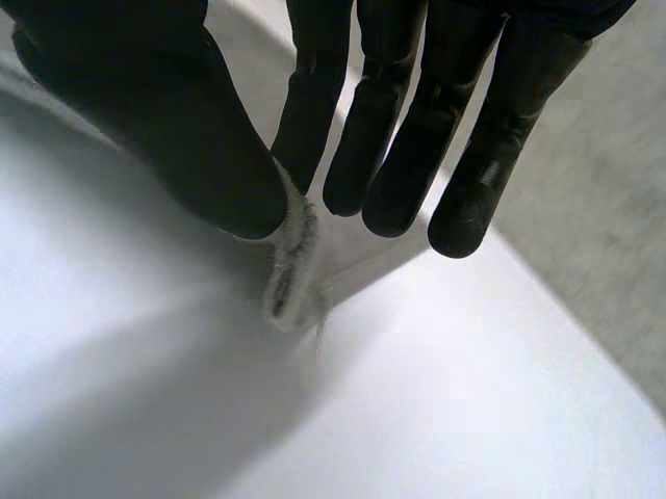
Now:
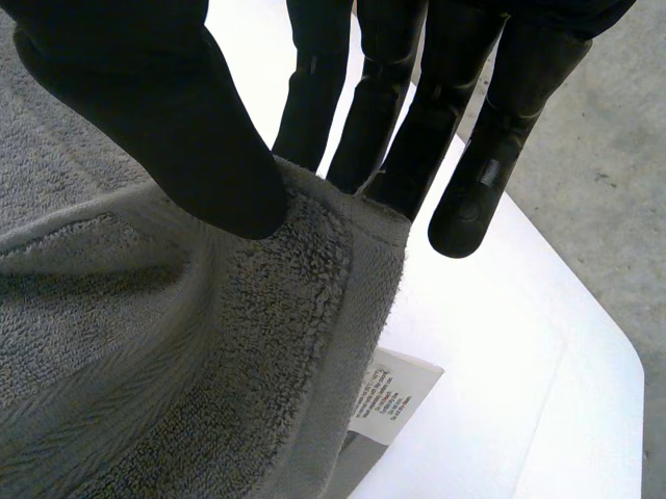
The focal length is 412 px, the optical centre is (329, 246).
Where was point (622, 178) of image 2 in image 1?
[634, 242]
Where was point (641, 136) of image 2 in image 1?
[650, 202]
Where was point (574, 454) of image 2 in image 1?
out of view
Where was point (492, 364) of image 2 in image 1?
[533, 453]
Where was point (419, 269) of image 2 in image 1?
[449, 348]
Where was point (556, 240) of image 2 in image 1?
[569, 303]
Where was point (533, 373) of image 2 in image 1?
[573, 459]
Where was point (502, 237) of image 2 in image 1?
[519, 304]
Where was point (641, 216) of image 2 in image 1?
[656, 280]
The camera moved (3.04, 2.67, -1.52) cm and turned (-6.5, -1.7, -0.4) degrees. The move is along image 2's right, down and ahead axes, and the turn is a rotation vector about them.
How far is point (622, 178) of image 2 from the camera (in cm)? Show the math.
In image 1: (634, 242)
Lens distortion: small
With the camera's turn undone = (634, 242) rotated by (6.5, 1.7, 0.4) degrees = (656, 197)
Parallax in x = 656 - 622 = 34 px
Pixels from centre = 656 - 329 = 327 px
Depth = (focal length * move right - pixels from centre * move ahead) / parallax = (412 * 3.04 - 327 * (-1.52)) / 34 = (1252.48 - (-497.04)) / 34 = 1749.52 / 34 = 51.5 cm
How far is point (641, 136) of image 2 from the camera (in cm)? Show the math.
In image 1: (650, 202)
Lens distortion: small
With the camera's turn undone = (650, 202) rotated by (6.5, 1.7, 0.4) degrees = (677, 155)
Parallax in x = 677 - 641 = 36 px
Pixels from centre = 677 - 329 = 348 px
Depth = (focal length * move right - pixels from centre * move ahead) / parallax = (412 * 3.04 - 348 * (-1.52)) / 36 = (1252.48 - (-528.96)) / 36 = 1781.44 / 36 = 49.5 cm
